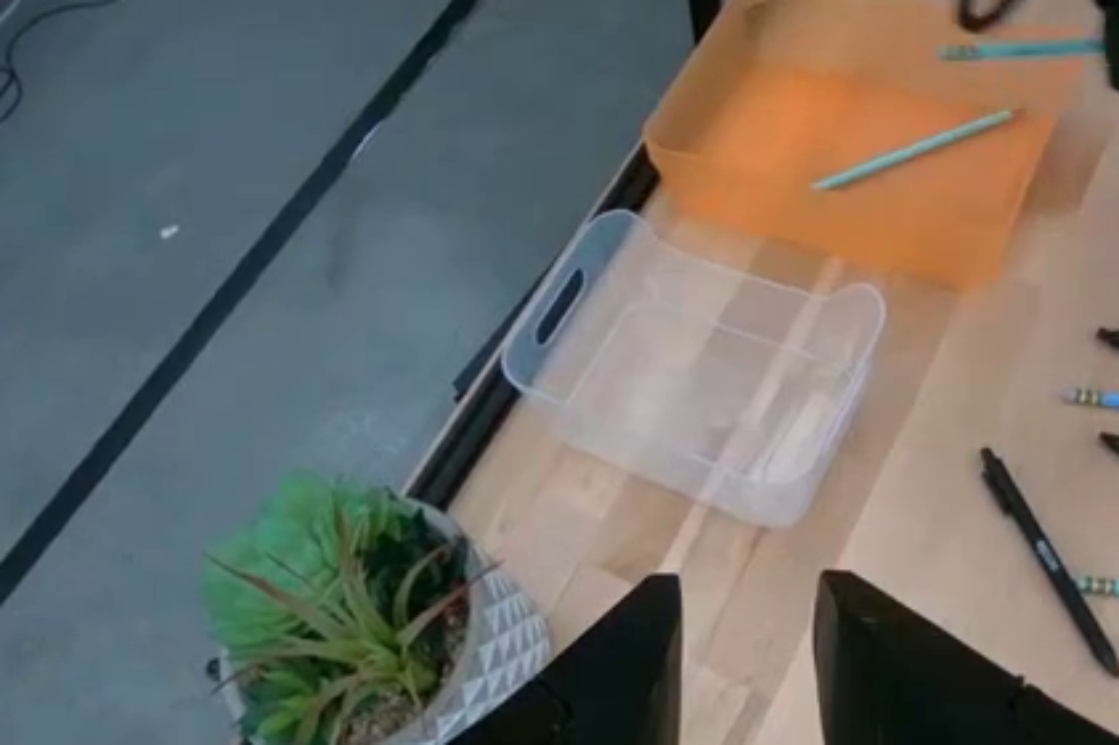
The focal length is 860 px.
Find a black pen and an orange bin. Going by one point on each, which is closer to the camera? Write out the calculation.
Black pen: at (998, 481), depth ≈ 50.0 cm
Orange bin: at (815, 86), depth ≈ 67.5 cm
Compare the depths: 50.0 < 67.5
Closer: black pen
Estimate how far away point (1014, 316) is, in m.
0.554
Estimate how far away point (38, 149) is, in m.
2.159
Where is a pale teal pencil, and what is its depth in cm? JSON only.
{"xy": [1099, 587], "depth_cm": 46.9}
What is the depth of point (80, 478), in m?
1.680
